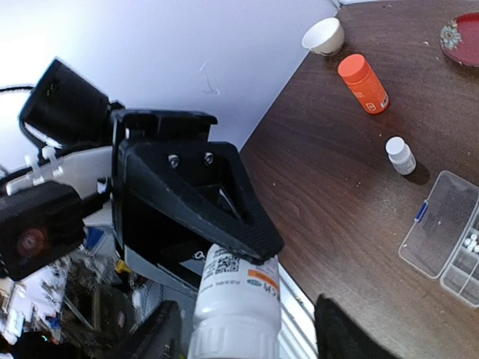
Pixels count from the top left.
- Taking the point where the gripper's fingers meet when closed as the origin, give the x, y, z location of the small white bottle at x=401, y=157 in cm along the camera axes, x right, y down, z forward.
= (21.3, -8.2, 20.7)
